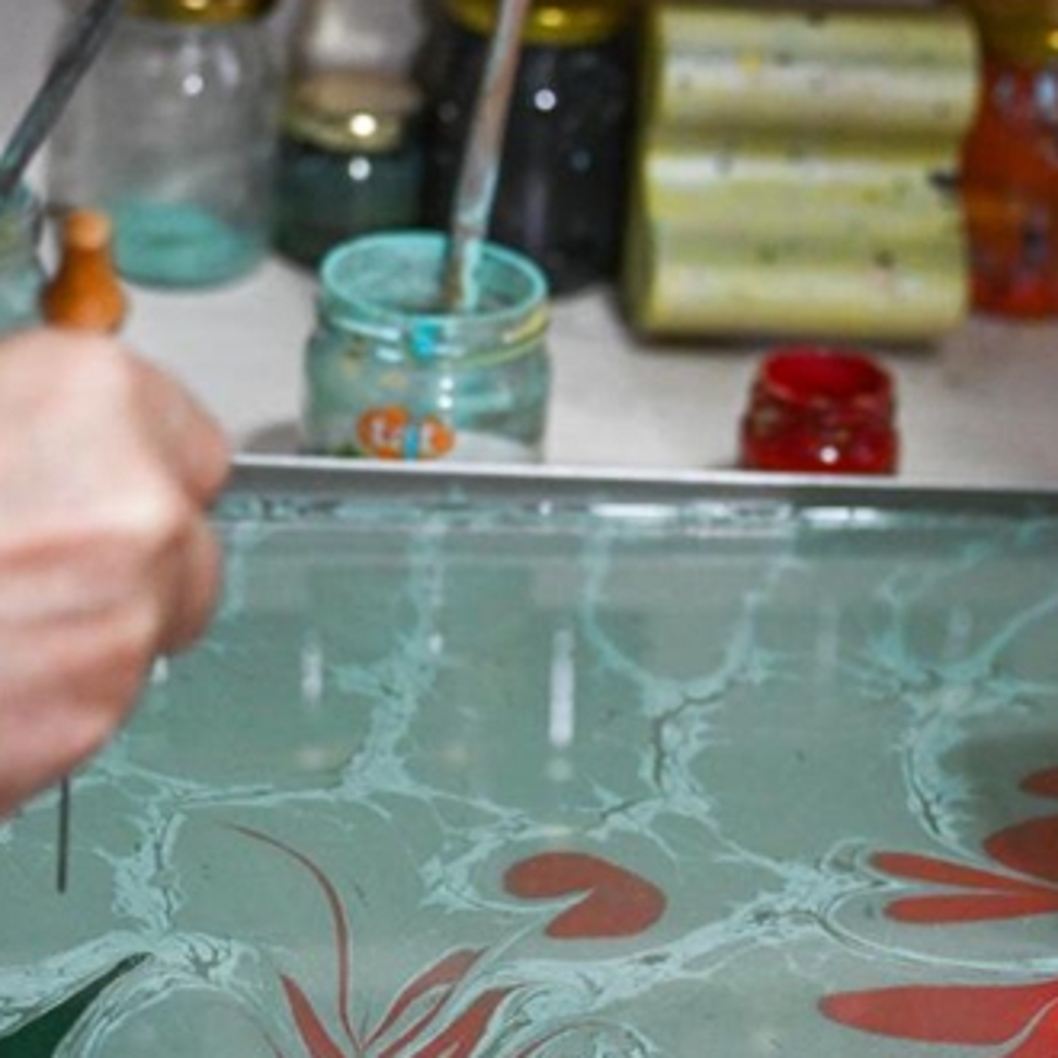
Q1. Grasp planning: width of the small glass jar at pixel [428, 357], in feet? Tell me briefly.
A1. Width-wise, the small glass jar at pixel [428, 357] comes in at 0.2 feet.

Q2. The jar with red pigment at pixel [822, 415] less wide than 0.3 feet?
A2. Yes.

